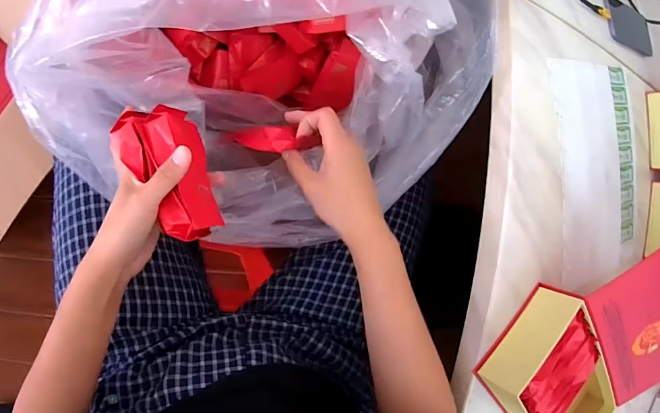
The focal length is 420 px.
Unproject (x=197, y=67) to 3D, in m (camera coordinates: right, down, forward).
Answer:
(-0.164, -0.179, 0.487)

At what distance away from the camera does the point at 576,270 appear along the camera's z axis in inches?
17.17

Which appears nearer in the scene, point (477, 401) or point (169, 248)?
point (477, 401)

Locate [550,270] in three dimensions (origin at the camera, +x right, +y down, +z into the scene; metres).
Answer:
(0.249, 0.068, 0.415)

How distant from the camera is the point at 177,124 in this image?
33.5cm

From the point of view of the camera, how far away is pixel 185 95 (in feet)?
1.343

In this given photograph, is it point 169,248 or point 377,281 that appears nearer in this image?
point 377,281

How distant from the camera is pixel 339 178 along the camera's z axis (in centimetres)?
36.3

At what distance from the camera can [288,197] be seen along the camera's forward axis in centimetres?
44.0

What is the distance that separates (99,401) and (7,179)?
0.434 meters

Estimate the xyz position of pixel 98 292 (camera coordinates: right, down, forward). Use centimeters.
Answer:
(-18.6, 6.9, 29.4)

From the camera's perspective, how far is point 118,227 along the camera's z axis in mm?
296

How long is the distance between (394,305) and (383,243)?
0.057 m

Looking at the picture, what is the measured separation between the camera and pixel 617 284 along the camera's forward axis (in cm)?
34.4

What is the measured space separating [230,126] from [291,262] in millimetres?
194

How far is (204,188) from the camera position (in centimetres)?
36.5

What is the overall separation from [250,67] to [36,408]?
445 mm

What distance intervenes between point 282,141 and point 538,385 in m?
0.344

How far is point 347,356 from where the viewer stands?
1.491 ft

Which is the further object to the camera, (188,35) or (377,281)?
(188,35)

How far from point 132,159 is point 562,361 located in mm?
454
